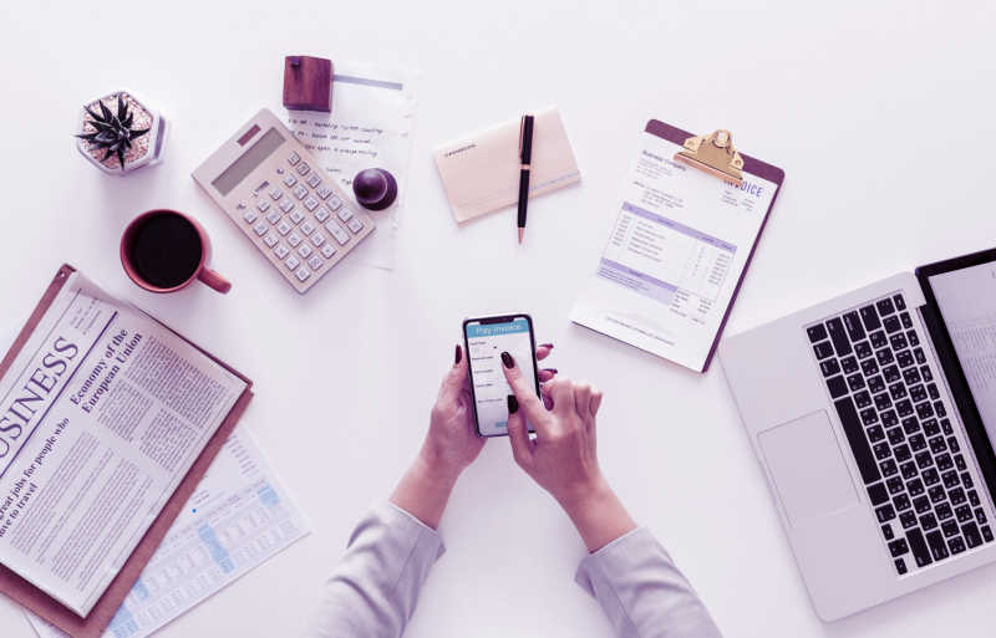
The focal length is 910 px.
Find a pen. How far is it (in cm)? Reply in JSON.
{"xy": [524, 168], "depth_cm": 101.1}
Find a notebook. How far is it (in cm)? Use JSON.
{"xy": [499, 166], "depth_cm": 101.9}
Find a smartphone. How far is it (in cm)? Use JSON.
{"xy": [491, 366], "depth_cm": 96.6}
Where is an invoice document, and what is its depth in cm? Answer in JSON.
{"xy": [672, 254], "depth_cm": 103.2}
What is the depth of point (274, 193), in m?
1.010
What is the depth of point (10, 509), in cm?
100.7
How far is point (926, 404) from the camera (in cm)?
101.4
